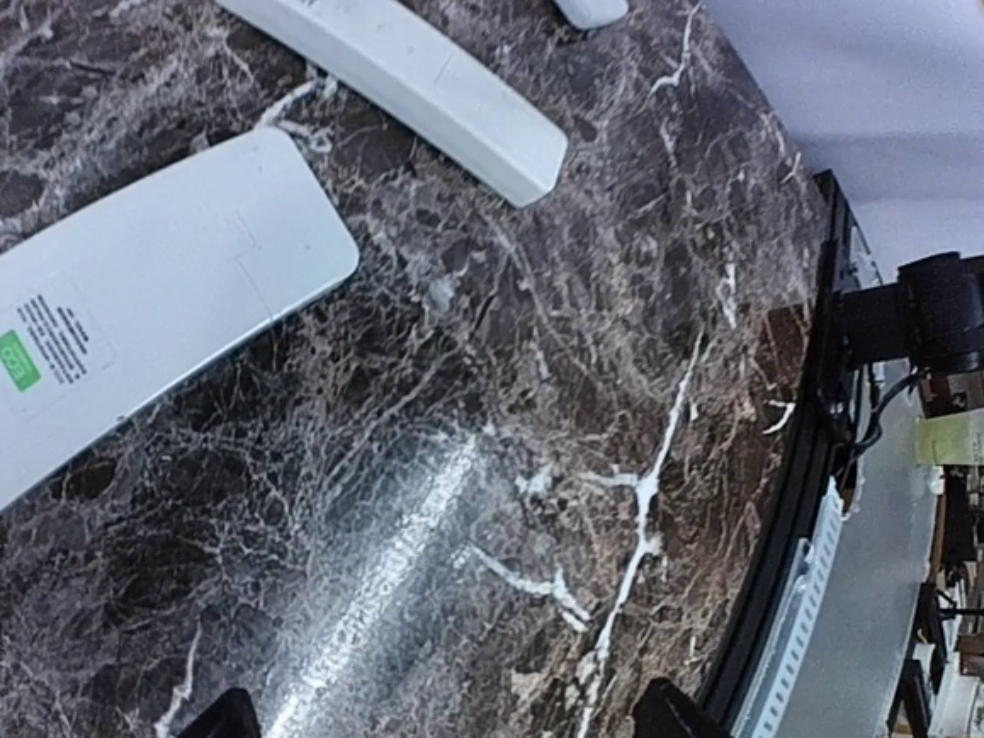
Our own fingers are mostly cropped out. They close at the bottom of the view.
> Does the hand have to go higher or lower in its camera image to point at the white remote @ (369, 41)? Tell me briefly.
Up, in the camera frame.
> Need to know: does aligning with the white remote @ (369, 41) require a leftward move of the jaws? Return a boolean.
True
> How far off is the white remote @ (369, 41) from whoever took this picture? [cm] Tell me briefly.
About 17.5 centimeters from the camera.
